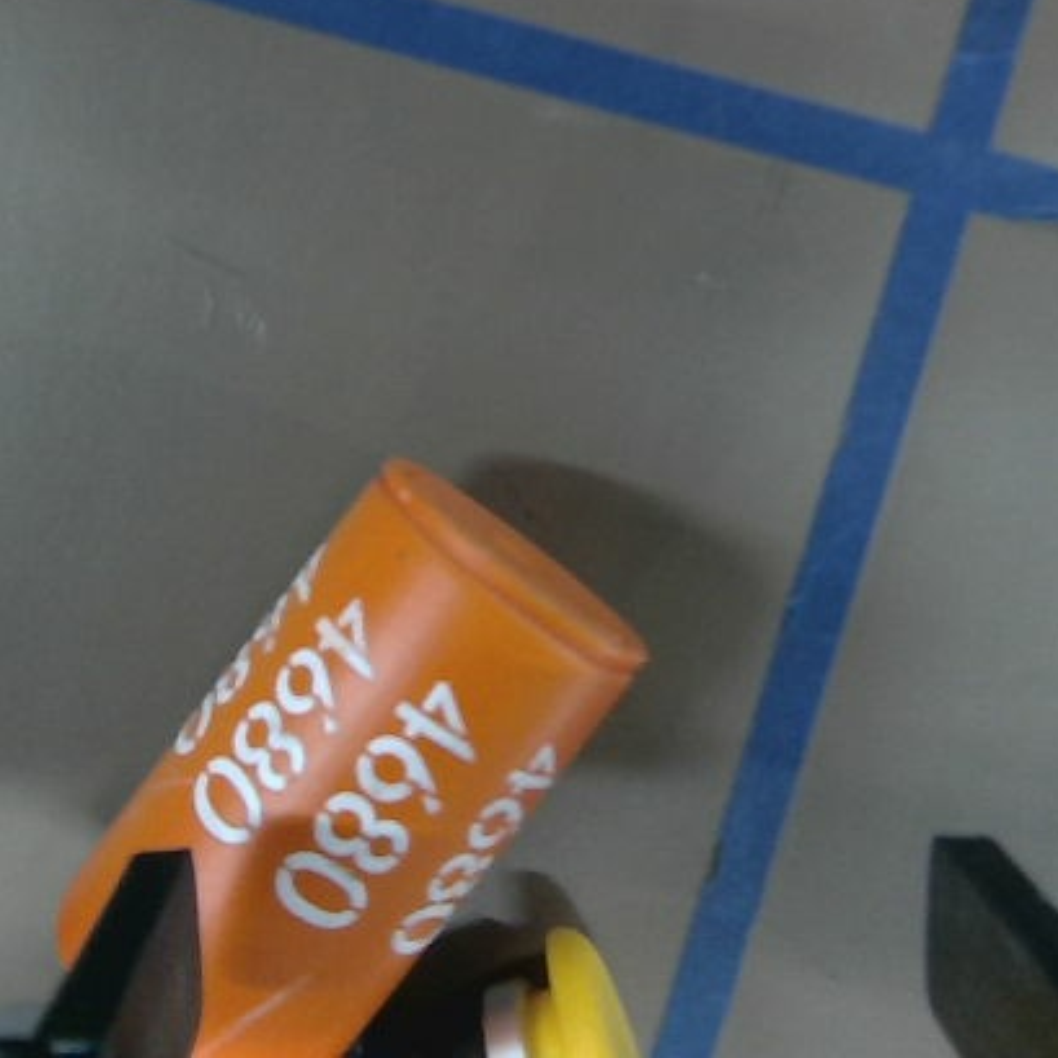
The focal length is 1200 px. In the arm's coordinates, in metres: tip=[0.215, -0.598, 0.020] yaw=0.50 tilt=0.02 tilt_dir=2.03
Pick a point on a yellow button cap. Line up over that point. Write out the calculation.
Yellow button cap: pixel (591, 1012)
Spot straight below the gripper: (534, 769)
Gap right in the picture ~ 0.007 m
Gap up in the picture ~ -0.028 m
Picture right, in the arm's axes = (cos(yaw), sin(yaw)) = (cos(0.50), sin(0.50)) = (0.878, 0.479)
Picture up, in the arm's axes = (-sin(yaw), cos(yaw)) = (-0.479, 0.878)
Move = gap right * picture right + gap up * picture up = 0.007 * (0.878, 0.479) + (-0.028) * (-0.479, 0.878) = (0.020, -0.021) m
Goal = tip + move = (0.215, -0.598) + (0.020, -0.021) = (0.235, -0.619) m
Distance to move = sqrt(0.020**2 + (-0.021)**2) = 0.029 m
Lined up already (within 0.02 m)? 0.029 >= 0.02, so no
